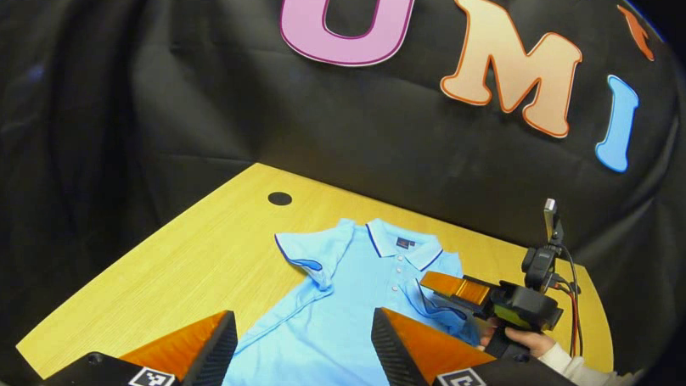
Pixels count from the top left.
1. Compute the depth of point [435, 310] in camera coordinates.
Around 0.357 meters.
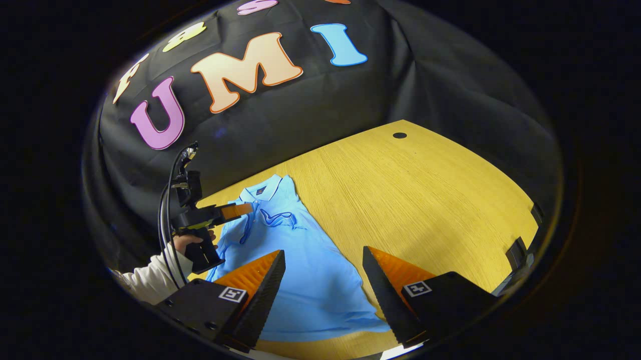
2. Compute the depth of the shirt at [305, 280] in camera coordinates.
Around 0.237 meters.
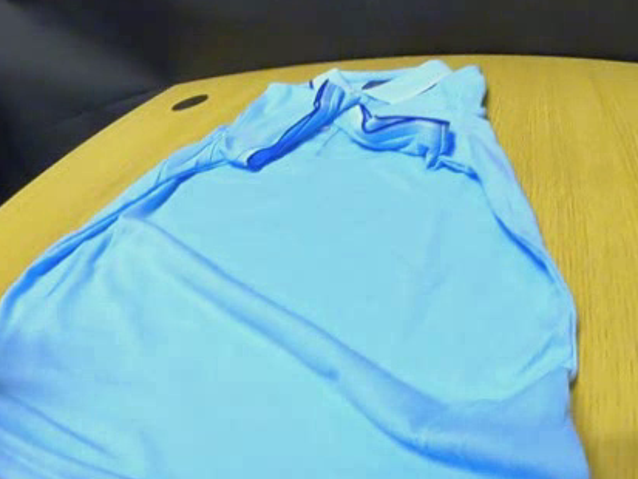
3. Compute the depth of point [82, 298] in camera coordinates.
Around 0.293 meters.
